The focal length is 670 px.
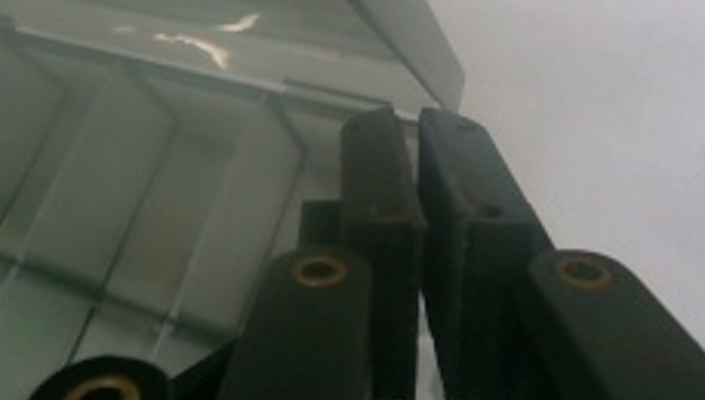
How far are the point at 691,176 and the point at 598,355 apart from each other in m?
0.153

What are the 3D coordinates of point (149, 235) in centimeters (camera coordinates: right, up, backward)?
(-6.4, -1.1, -21.2)

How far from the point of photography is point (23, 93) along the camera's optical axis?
0.225 metres

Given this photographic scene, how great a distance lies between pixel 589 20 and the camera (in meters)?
0.215

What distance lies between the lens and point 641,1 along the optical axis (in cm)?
21.3

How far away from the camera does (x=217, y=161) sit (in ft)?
0.720

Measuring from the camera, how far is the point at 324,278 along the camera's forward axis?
0.246 ft

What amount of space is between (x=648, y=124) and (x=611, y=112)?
0.011 metres

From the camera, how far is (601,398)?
5.8cm

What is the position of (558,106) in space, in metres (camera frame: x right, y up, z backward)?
(0.064, 0.029, -0.207)

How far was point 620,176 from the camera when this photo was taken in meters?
0.197

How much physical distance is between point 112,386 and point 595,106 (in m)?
0.179

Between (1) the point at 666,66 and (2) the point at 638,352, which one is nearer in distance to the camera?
(2) the point at 638,352

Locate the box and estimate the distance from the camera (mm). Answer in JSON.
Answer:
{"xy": [4, 232], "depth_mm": 224}

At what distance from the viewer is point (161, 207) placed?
0.215m

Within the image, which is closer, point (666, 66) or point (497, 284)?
point (497, 284)

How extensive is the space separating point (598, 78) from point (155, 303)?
153 mm
